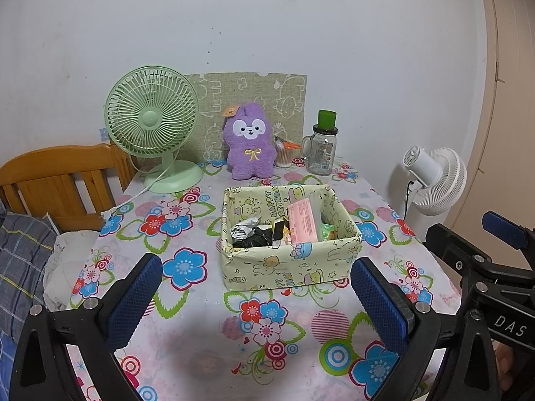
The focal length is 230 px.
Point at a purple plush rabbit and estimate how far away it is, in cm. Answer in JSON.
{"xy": [250, 146], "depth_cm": 59.9}
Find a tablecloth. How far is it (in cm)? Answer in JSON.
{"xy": [197, 335], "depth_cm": 25.7}
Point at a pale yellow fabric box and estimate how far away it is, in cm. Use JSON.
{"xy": [291, 257], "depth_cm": 27.7}
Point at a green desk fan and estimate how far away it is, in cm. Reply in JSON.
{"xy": [154, 128], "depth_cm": 43.4}
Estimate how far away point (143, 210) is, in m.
0.49
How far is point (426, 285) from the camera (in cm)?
30.0
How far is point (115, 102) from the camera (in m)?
0.39
